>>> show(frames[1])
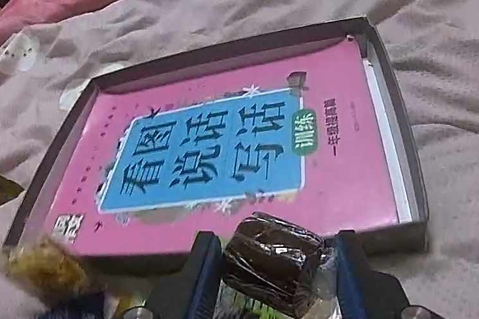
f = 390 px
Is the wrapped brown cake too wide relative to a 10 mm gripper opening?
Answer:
Yes
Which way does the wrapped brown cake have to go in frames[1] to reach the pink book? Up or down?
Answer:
Up
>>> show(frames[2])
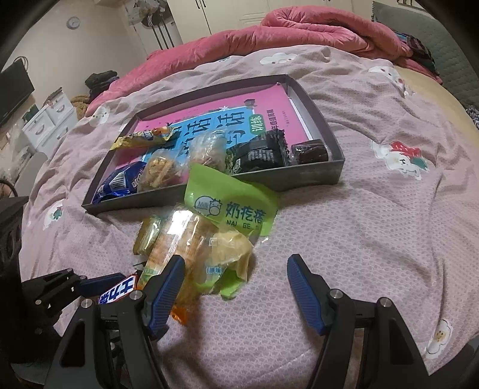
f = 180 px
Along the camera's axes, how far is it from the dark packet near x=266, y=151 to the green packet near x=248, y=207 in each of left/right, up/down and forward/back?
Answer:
Left by 16 mm, then down by 46 mm, then back by 4 mm
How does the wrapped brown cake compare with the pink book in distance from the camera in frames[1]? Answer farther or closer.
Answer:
Closer
